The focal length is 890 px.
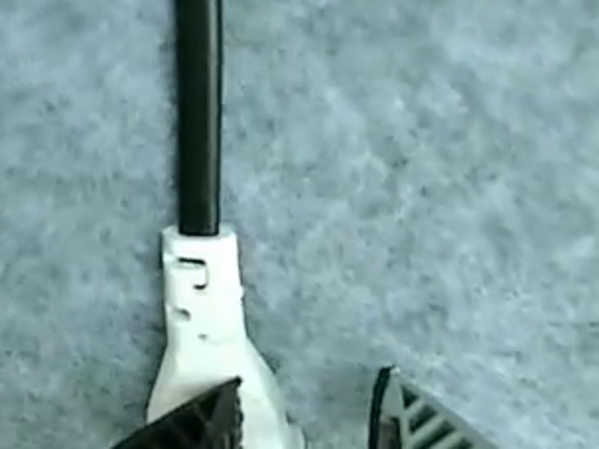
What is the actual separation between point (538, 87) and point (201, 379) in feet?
0.193

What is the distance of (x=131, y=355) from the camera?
0.126 meters

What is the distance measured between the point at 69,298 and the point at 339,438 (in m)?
0.044

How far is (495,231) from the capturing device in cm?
11.2

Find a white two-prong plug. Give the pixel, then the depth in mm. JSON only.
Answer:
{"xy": [213, 355], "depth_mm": 122}

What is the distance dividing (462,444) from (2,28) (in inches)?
2.90

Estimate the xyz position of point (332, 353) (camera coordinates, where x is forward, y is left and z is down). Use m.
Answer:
(0.123, -0.005, 0.018)

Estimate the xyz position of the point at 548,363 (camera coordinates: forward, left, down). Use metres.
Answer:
(0.120, -0.034, 0.019)

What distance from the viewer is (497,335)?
11.9 centimetres

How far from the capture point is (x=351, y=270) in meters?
0.116

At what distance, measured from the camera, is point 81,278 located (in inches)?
4.75

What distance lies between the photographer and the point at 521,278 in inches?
4.53

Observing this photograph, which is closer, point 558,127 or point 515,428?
point 558,127

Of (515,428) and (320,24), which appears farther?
(515,428)

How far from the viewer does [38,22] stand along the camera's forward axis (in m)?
0.105

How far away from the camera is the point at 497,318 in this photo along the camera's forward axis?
118 mm
